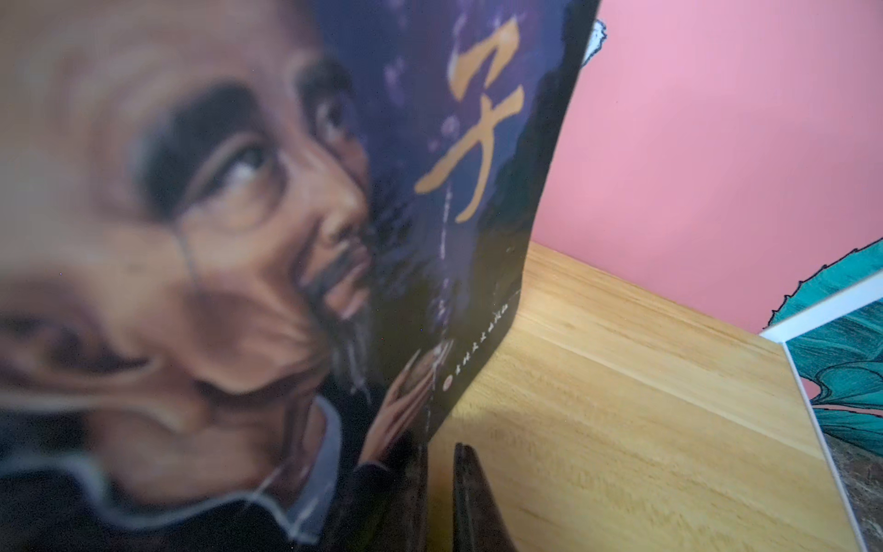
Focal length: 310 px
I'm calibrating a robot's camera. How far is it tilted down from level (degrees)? 49 deg.
